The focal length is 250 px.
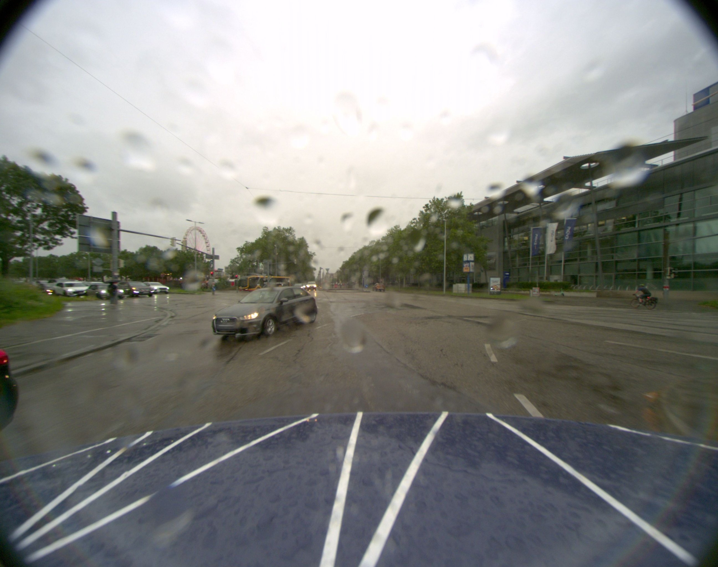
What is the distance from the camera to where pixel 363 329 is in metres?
8.77

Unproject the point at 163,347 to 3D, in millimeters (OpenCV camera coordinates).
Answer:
(-5369, 1666, 6854)

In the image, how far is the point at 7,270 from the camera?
24.9 metres

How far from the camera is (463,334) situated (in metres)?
7.47

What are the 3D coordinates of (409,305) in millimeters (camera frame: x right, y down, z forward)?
(3025, 1167, 15572)

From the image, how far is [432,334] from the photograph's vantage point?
7593mm

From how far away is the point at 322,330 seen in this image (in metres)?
8.65

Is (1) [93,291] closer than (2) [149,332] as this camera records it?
No

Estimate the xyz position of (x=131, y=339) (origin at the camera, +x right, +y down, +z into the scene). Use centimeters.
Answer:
(-711, 165, 784)

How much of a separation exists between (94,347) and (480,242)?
44205mm

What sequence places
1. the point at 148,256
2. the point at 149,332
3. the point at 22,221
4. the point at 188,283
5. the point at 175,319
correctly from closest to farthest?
1. the point at 149,332
2. the point at 175,319
3. the point at 22,221
4. the point at 148,256
5. the point at 188,283

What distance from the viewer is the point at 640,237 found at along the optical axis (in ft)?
141

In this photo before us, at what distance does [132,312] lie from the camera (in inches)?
548

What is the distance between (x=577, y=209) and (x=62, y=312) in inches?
2456

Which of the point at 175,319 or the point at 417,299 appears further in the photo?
the point at 417,299

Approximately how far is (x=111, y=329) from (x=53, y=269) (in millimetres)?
113272

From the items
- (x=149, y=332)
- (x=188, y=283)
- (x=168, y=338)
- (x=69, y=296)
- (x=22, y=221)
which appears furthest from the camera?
(x=188, y=283)

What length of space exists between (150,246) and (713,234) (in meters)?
82.3

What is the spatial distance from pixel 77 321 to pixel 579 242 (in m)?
62.9

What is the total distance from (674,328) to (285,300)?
1386 centimetres

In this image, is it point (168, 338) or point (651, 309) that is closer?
point (168, 338)

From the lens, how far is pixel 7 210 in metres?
22.4

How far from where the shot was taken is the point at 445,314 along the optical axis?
38.4 feet
